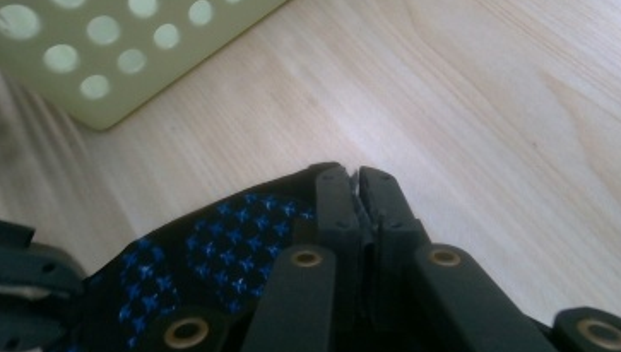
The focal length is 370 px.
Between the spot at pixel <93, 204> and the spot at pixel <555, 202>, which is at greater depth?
The spot at pixel <93, 204>

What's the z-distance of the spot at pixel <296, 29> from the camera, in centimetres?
Approximately 15.4 cm

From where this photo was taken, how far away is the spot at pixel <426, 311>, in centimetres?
Approximately 6.2 cm

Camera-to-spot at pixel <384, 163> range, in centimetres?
Approximately 12.8 cm

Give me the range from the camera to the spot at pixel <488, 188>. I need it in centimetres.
Approximately 12.0 cm

